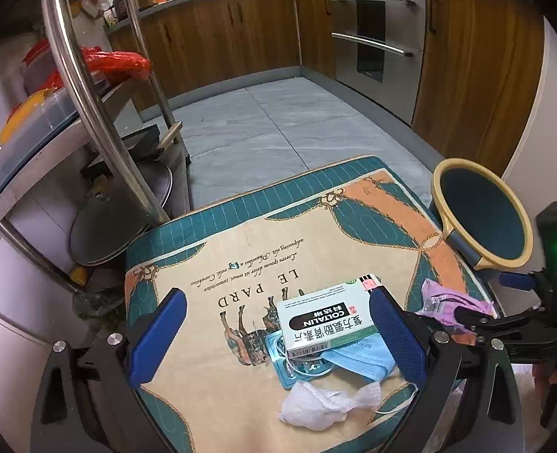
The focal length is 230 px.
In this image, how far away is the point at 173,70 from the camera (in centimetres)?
109.8

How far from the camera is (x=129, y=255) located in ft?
1.07

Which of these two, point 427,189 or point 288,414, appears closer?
point 288,414

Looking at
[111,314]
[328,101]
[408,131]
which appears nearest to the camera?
[111,314]

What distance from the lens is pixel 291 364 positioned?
20.8 cm

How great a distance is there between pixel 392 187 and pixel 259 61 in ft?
4.62

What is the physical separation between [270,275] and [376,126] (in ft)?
3.05

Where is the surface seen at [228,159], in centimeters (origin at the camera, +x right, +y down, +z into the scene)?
(-19.5, -25.9, 84.5)

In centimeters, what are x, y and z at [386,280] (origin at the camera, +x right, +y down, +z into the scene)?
(14.0, 7.0, 26.7)

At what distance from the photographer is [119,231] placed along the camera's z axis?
376 millimetres

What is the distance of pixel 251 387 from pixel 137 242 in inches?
11.44

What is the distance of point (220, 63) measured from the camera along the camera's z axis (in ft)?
3.85

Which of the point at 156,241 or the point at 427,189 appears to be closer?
the point at 156,241

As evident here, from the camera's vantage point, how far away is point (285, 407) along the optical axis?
15.8 cm

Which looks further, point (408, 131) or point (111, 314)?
point (408, 131)

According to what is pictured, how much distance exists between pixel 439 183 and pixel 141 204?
1.628ft

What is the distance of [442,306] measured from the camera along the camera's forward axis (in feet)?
0.66

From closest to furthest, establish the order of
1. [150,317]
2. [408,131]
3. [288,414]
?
[150,317] < [288,414] < [408,131]

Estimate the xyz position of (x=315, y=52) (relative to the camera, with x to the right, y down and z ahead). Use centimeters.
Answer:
(23.1, -105.7, 108.0)

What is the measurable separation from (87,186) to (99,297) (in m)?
0.42

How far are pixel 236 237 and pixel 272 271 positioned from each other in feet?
0.26

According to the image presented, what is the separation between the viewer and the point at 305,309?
0.774 ft

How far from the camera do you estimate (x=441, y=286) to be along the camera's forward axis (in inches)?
8.71
